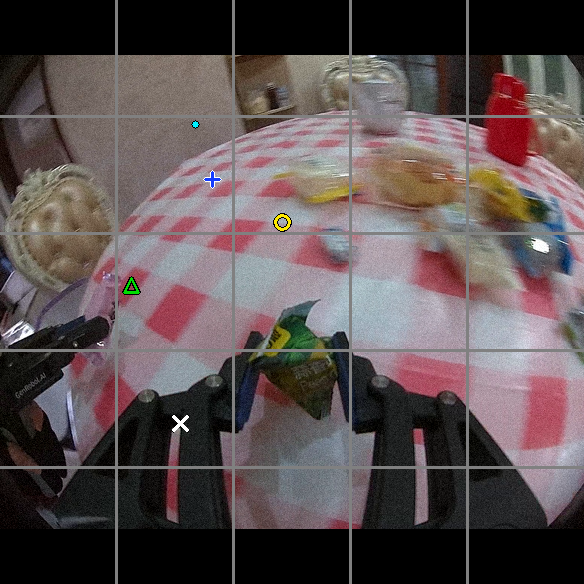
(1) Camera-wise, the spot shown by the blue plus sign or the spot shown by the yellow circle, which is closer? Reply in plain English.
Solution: The spot shown by the yellow circle is closest.
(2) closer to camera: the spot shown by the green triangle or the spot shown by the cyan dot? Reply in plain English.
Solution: Looks like the spot shown by the green triangle.
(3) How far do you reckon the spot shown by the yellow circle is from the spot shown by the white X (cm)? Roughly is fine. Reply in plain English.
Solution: Somewhere around 23 centimeters.
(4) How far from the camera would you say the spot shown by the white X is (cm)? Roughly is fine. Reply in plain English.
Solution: The camera is 7 centimeters from the spot shown by the white X.
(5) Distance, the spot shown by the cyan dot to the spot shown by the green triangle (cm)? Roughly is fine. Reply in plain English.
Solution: Straight line: 94 centimeters.
